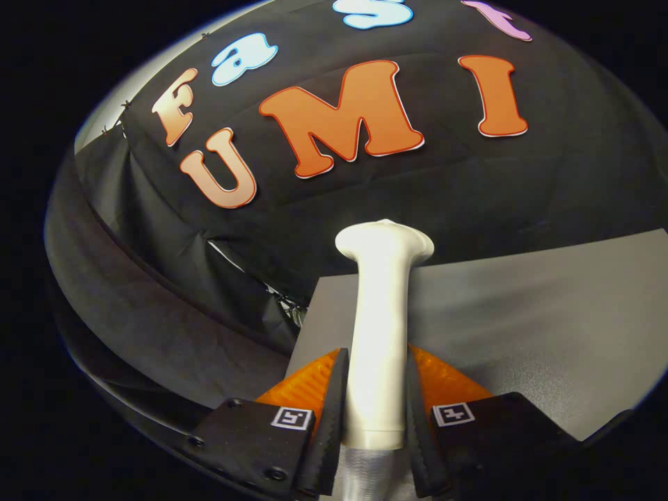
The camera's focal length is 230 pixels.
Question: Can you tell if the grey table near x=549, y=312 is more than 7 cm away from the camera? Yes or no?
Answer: yes

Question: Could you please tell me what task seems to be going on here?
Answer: A gripper appears to be holding a long white object between its two fingers.

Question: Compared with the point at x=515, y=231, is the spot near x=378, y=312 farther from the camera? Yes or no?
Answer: no

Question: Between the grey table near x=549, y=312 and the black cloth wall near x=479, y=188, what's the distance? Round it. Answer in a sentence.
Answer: The distance is about 65 cm.

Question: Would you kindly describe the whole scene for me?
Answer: A black and orange gripper reaches in from the bottom of a wide-angle view, with a smooth white object between its fingers. A plain grey surface lies beyond it, in front of a black cloth backdrop. Colourful letters on the cloth spell "Fast UMI".

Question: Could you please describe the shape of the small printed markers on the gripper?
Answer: The markers are roughly square, with black and white patterns.

